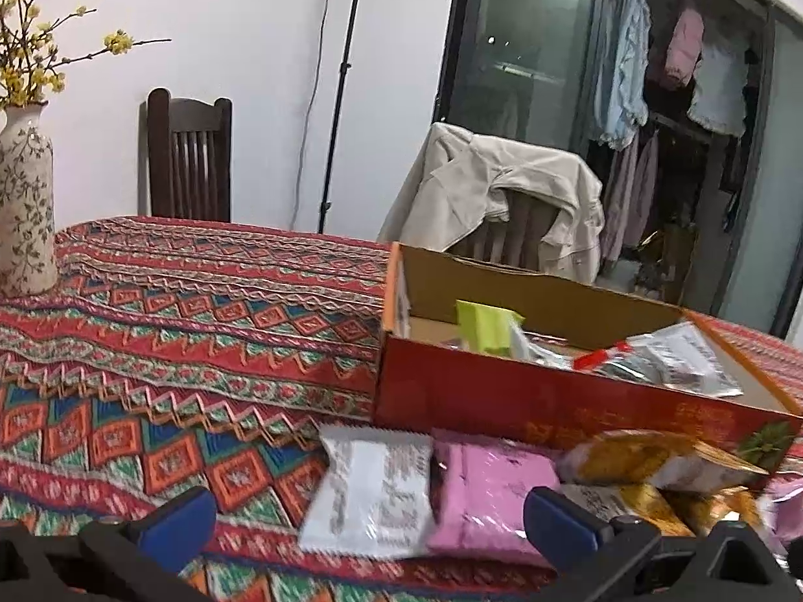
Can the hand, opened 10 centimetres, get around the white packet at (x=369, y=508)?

Yes.

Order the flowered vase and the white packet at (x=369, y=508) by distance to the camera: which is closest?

The white packet.

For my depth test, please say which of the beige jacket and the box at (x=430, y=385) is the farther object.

The beige jacket.

